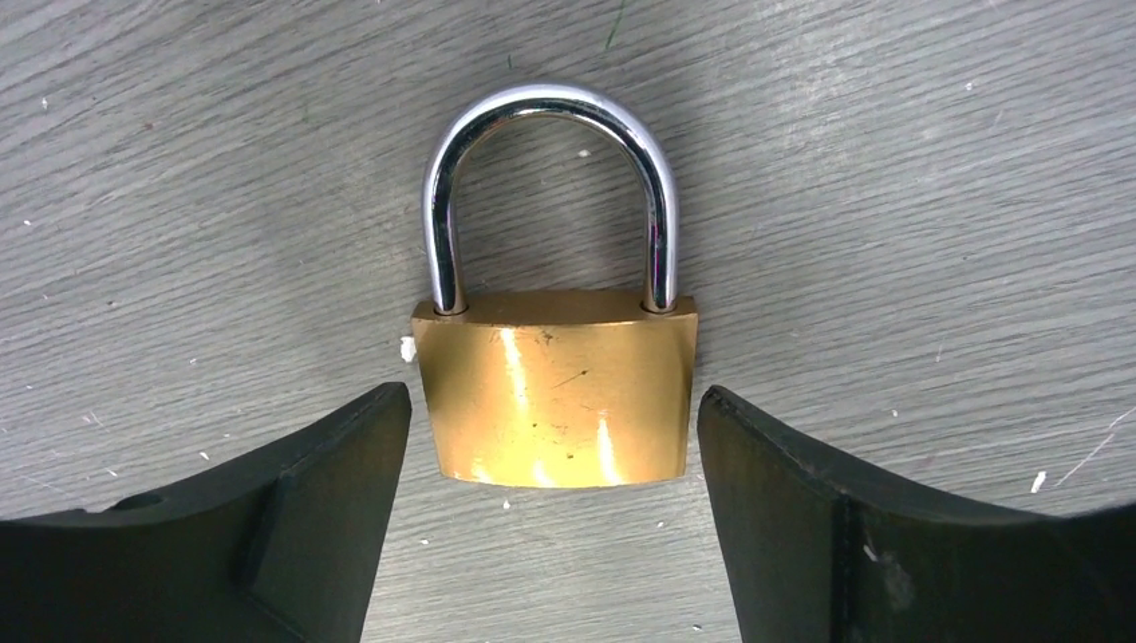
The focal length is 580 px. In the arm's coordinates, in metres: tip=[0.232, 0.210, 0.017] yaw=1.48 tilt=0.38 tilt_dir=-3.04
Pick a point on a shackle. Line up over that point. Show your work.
Shackle: at (561, 101)
Where the gripper would land: (549, 398)
Error right in the picture: about 0.003 m
Error up in the picture: about 0.073 m
Picture right, in the arm's axes = (cos(yaw), sin(yaw)) = (cos(1.48), sin(1.48)) = (0.091, 0.996)
Picture up, in the arm's axes = (-sin(yaw), cos(yaw)) = (-0.996, 0.091)
Move = error right * picture right + error up * picture up = 0.003 * (0.091, 0.996) + 0.073 * (-0.996, 0.091) = (-0.072, 0.010) m
Target = tip + move = (0.232, 0.210) + (-0.072, 0.010) = (0.160, 0.220) m
Length of the move = sqrt((-0.072)^2 + 0.010^2) = 0.073 m
Lined up to begin with (within 0.02 m)? 0.073 >= 0.02, so no
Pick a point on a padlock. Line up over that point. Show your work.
Padlock: at (557, 367)
Where the gripper would land: (549, 398)
Error right in the picture: about 0.003 m
Error up in the picture: about 0.017 m
Picture right, in the arm's axes = (cos(yaw), sin(yaw)) = (cos(1.48), sin(1.48)) = (0.091, 0.996)
Picture up, in the arm's axes = (-sin(yaw), cos(yaw)) = (-0.996, 0.091)
Move = error right * picture right + error up * picture up = 0.003 * (0.091, 0.996) + 0.017 * (-0.996, 0.091) = (-0.017, 0.005) m
Target = tip + move = (0.232, 0.210) + (-0.017, 0.005) = (0.215, 0.215) m
Length of the move = sqrt((-0.017)^2 + 0.005^2) = 0.018 m
Lined up to begin with (within 0.02 m)? 0.018 < 0.02, so yes
